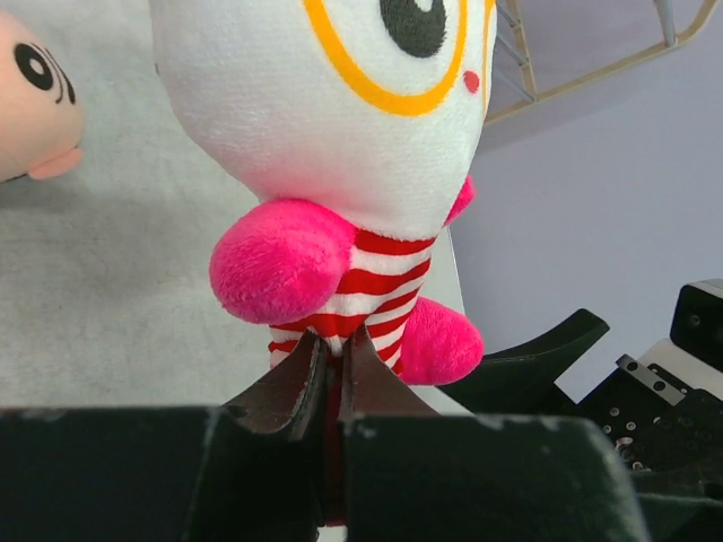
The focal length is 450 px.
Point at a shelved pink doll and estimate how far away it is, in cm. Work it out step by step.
Pixel: (41, 112)
Opposite edges: (42, 42), (42, 178)
Apparent size = 178 - 42 = 136 px
True size: about 7.3 cm
Depth = focal length * true size / apparent size = 450 * 7.3 / 136 = 24.2 cm
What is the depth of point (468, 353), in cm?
17.2
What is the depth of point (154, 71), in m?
0.379
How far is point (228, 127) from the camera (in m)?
0.100
